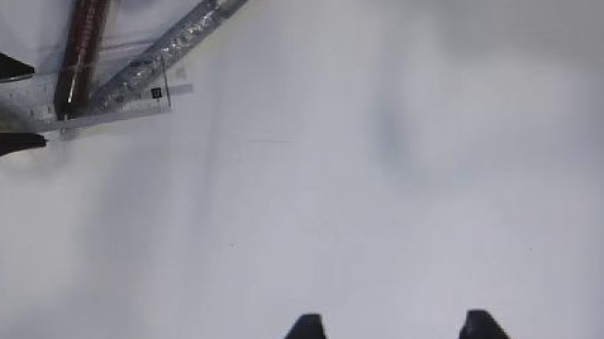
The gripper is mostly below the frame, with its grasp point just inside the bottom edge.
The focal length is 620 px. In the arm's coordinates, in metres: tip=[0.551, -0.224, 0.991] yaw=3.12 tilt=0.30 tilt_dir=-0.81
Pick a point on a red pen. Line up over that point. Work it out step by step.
Red pen: at (91, 5)
Spot straight below the gripper: (462, 168)
Offset right in the picture ≈ -0.194 m
Offset up in the picture ≈ 0.079 m
Picture right, in the arm's axes = (cos(yaw), sin(yaw)) = (cos(3.12), sin(3.12)) = (-1.000, 0.022)
Picture up, in the arm's axes = (-sin(yaw), cos(yaw)) = (-0.022, -1.000)
Move = offset right × picture right + offset up × picture up = -0.194 × (-1.000, 0.022) + 0.079 × (-0.022, -1.000) = (0.192, -0.083) m
Target = tip + move = (0.551, -0.224) + (0.192, -0.083) = (0.743, -0.307) m
Length of the move = √(0.192² + (-0.083)²) = 0.209 m
Already lined up (within 0.02 m)? 0.209 ≥ 0.02, so no
